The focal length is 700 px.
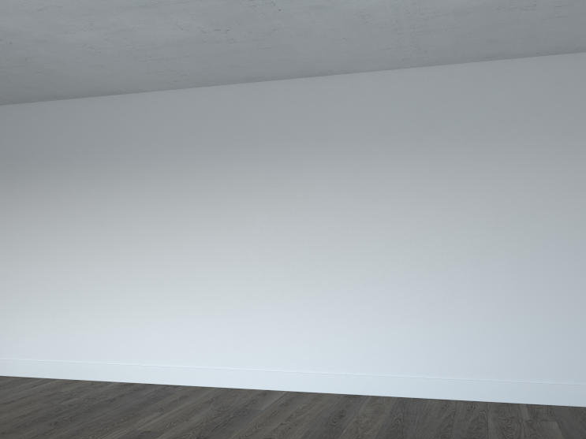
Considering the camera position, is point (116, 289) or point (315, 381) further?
point (116, 289)

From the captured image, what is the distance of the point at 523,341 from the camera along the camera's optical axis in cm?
663

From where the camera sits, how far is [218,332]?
741 cm

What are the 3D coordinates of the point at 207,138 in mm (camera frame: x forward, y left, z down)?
(7517, 931, -879)

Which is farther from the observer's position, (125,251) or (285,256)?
(125,251)

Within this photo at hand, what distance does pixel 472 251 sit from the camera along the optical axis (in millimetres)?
6774

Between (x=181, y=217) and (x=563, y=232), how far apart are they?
12.5ft

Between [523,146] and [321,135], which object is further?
[321,135]

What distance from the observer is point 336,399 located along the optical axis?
6.77m

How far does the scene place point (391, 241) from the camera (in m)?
6.97

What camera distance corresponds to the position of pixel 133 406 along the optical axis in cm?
651

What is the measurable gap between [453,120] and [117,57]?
10.7 feet

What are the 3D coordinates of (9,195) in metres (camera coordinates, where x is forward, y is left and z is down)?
(8.15, 3.38, -0.29)

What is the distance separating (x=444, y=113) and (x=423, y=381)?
259cm

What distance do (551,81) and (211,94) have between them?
3398 millimetres

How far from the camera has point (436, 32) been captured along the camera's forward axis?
5832 millimetres

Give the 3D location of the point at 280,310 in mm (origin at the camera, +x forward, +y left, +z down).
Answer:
(7244, 133, 936)

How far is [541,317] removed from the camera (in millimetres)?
6598

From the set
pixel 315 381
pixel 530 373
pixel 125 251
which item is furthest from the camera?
pixel 125 251

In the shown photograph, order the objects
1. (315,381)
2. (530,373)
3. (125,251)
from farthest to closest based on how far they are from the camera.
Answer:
(125,251), (315,381), (530,373)

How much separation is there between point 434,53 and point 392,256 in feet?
6.47

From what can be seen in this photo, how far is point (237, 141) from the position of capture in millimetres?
7425

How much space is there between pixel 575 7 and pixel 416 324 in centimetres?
317
